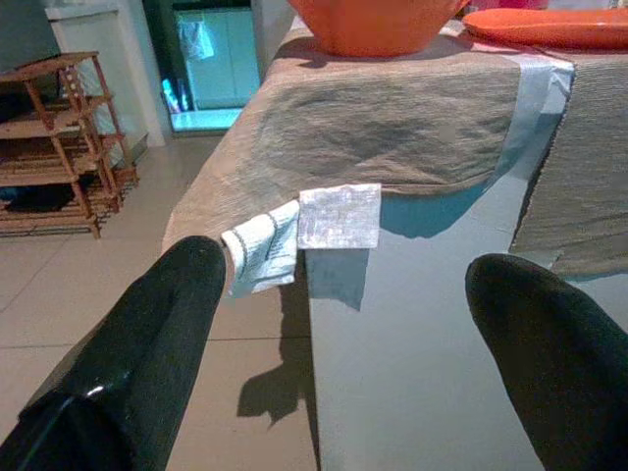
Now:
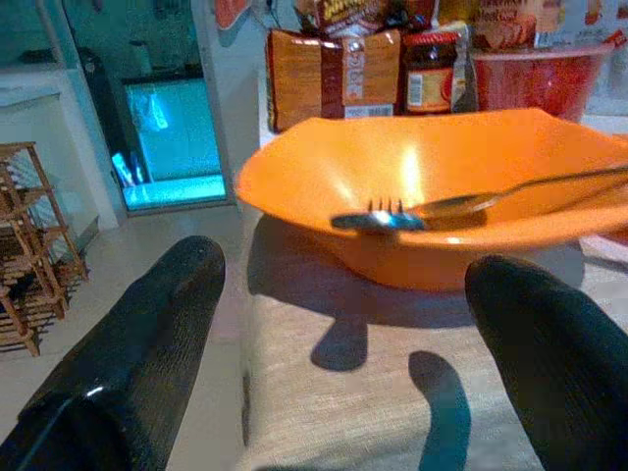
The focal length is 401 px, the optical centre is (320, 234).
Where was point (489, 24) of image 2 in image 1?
out of view
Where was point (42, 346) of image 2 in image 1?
[102, 232]
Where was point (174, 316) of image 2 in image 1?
on the gripper
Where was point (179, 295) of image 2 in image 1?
on the gripper
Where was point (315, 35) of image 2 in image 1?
out of view
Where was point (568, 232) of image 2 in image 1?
out of view
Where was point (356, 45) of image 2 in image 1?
out of view
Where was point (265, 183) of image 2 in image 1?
out of view
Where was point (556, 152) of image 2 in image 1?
out of view
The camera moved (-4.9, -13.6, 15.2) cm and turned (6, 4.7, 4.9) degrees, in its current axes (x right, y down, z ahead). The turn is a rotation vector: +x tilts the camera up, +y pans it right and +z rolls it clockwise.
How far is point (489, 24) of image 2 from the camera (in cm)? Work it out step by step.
Match in image 1: out of view, so can't triangulate
Estimated depth ≈ 43.9 cm
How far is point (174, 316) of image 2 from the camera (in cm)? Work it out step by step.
Match in image 1: it moves with the camera, so can't triangulate
Estimated depth ≈ 7.2 cm
